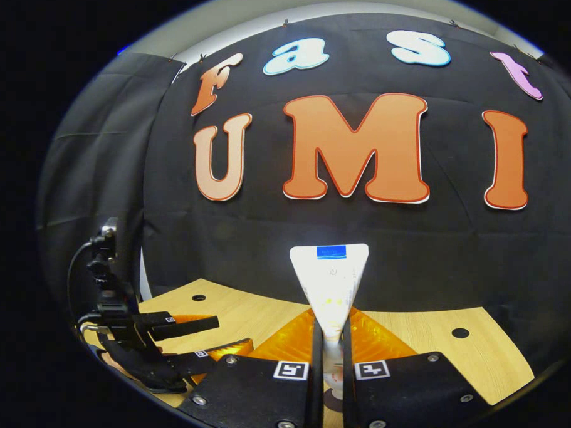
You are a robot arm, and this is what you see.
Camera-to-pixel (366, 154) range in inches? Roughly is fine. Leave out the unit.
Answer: 17
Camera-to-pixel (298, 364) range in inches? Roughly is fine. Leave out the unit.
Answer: 2
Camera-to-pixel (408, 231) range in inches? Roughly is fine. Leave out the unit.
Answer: 16
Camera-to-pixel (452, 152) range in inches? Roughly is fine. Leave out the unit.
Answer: 13
